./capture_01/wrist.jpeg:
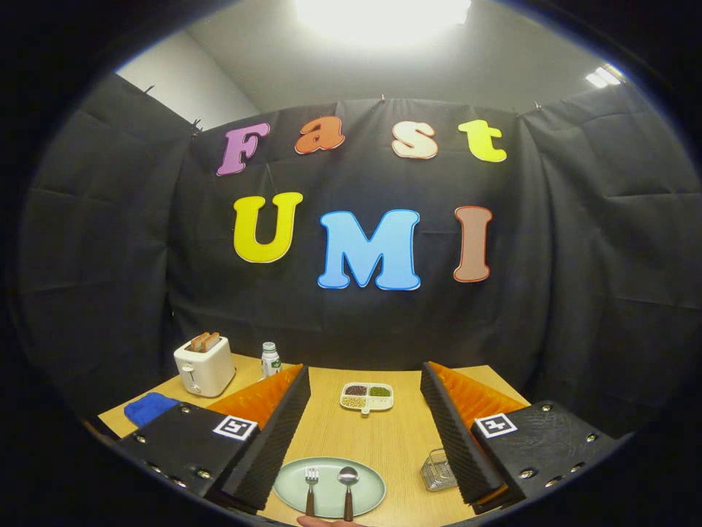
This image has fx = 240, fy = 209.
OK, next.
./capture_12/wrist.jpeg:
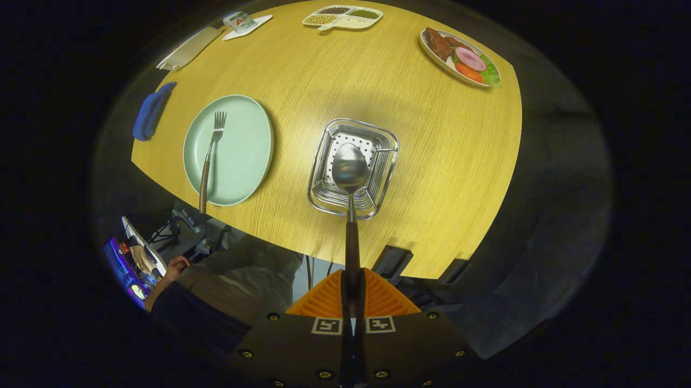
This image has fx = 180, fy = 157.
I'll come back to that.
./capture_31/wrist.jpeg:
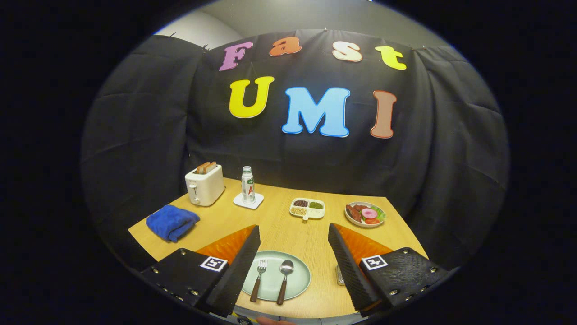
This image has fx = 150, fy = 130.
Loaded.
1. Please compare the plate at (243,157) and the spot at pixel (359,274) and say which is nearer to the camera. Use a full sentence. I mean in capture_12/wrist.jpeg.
Of the plate at (243,157) and the spot at pixel (359,274), the lower depth value goes to the spot at pixel (359,274).
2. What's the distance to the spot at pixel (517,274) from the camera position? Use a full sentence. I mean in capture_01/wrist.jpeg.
The spot at pixel (517,274) is at a depth of 0.723 metres.
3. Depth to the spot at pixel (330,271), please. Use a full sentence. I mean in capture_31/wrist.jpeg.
From the lens, the spot at pixel (330,271) is about 0.319 metres away.
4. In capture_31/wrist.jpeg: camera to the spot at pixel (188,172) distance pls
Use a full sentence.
The distance from the camera to the spot at pixel (188,172) is 1.084 metres.
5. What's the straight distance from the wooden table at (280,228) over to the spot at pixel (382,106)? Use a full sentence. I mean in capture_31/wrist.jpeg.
The spot at pixel (382,106) lies at a distance from the wooden table at (280,228) of about 0.845 metres.
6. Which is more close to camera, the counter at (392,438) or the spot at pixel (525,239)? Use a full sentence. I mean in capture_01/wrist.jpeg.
Between the counter at (392,438) and the spot at pixel (525,239), the one that comes first in depth is the counter at (392,438).
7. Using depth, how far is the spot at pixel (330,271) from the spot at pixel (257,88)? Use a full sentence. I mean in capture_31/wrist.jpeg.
Between the spot at pixel (330,271) and the spot at pixel (257,88), the distance is 1.059 metres.
